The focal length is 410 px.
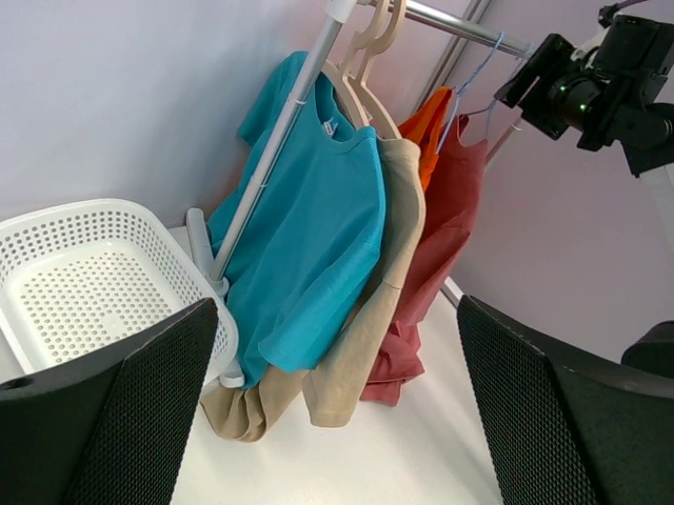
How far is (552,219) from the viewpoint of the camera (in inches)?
32.37

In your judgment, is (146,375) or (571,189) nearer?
(146,375)

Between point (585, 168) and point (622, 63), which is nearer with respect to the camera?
point (622, 63)

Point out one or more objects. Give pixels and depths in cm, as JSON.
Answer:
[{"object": "rack", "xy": [276, 140], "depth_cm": 50.0}]

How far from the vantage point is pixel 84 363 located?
0.089 metres

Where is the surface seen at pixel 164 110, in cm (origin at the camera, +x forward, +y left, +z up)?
(61.2, 26.3, 21.7)

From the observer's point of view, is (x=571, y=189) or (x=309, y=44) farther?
(x=571, y=189)

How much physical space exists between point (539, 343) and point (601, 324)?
84.1 cm

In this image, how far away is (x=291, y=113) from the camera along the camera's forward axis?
47.4cm

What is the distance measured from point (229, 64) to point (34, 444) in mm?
650

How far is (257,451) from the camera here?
0.573 m

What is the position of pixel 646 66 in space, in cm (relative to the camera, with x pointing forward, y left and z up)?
(41.3, -31.0, 19.2)

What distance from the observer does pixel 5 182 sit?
555mm

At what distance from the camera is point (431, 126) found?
2.276 feet

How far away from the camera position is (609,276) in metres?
0.765

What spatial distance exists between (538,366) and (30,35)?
0.595 metres

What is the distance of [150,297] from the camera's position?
676 mm

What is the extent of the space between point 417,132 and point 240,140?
31.5 centimetres
